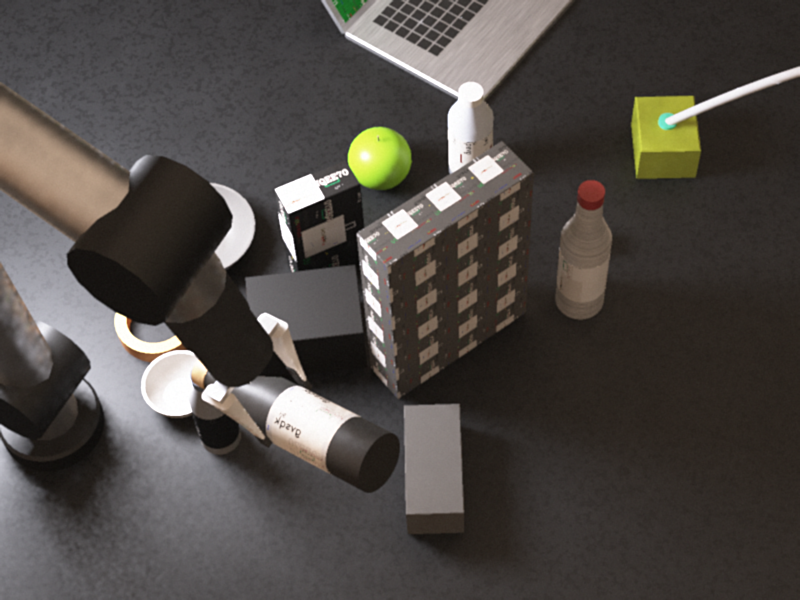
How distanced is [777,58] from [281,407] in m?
1.027

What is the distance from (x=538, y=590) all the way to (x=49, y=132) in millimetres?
819

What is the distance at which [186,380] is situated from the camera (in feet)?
6.392

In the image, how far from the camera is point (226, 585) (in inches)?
71.29

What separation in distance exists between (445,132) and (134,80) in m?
0.441

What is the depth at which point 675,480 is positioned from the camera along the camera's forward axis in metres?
1.859

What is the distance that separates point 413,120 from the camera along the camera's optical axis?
2.152 meters

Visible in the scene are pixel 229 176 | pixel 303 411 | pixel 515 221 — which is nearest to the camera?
pixel 303 411

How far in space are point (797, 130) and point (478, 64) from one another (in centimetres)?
43.7

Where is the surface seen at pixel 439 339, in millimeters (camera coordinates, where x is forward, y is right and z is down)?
(1883, 47, 47)

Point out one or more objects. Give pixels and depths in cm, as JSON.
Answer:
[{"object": "bottle", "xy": [316, 430], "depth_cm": 147.3}]

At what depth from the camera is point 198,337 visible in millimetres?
1349

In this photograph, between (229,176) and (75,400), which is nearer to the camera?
(75,400)

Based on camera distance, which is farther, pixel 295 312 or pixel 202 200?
pixel 295 312

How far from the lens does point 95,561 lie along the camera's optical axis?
1.832 m

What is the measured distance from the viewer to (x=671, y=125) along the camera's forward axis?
6.721 feet

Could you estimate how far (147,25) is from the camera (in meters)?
2.258

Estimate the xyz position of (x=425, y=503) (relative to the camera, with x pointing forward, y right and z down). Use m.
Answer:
(1.795, 0.029, 0.229)
